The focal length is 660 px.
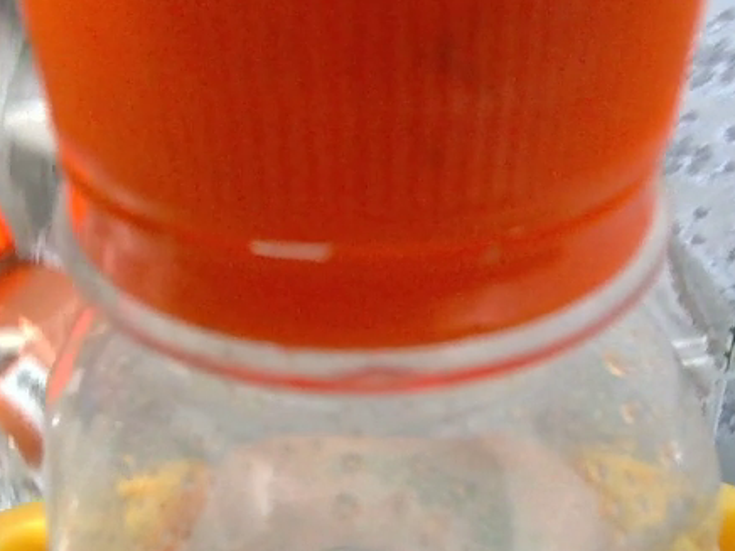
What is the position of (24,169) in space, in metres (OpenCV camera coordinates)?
(-0.151, -0.047, 0.286)

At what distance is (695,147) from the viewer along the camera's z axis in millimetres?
526

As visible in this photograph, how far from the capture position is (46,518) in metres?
0.072

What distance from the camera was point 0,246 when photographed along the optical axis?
23.0cm

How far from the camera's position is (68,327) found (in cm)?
22.5

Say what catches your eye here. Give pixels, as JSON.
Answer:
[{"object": "clear bottle", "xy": [386, 487]}, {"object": "orange cap", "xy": [361, 49]}]

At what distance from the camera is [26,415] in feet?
0.684

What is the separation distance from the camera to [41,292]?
22.3cm

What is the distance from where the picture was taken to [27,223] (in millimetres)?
282

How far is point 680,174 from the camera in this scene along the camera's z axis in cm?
54.9

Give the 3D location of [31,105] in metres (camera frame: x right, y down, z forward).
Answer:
(-0.133, -0.068, 0.256)
